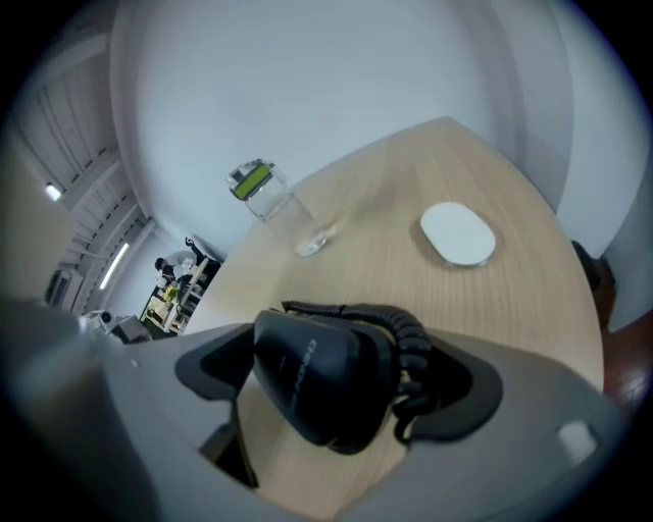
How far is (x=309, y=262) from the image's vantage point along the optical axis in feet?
0.74

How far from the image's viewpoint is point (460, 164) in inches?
6.30

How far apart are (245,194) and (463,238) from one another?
0.23 meters

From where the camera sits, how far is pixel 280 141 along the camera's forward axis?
1.867ft

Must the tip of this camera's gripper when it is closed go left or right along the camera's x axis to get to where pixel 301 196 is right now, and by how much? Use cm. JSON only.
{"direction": "left", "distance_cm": 8.2}

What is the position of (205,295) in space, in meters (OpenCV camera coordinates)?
(-0.501, 0.157, 0.526)

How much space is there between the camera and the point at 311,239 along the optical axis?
8.80 inches

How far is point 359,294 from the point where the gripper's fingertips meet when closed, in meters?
0.05

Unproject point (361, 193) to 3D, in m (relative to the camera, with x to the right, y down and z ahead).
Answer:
(0.061, -0.116, 0.267)

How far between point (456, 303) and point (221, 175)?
1217mm

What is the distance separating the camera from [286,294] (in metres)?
0.21

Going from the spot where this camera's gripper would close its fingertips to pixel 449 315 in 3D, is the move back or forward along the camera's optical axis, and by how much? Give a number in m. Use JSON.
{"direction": "back", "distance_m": 0.022}

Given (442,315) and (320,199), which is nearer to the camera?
(442,315)

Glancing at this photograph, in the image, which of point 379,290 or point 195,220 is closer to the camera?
point 379,290

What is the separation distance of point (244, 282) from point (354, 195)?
308 millimetres

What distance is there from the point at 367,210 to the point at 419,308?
0.532 ft

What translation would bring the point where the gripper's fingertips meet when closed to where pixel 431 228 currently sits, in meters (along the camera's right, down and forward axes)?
(0.097, -0.078, 0.013)

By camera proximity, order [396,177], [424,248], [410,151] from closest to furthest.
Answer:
1. [424,248]
2. [396,177]
3. [410,151]

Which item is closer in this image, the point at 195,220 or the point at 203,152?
the point at 203,152

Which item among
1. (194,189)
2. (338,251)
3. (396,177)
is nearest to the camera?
(338,251)

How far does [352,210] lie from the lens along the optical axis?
246 millimetres

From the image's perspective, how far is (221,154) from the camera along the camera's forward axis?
686mm

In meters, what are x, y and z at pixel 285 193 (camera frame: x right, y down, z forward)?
(-0.057, -0.085, 0.193)

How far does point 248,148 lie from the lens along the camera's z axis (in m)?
0.63

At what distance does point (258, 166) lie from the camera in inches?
6.31

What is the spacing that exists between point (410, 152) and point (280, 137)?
56.0cm

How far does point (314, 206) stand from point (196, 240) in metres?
2.57
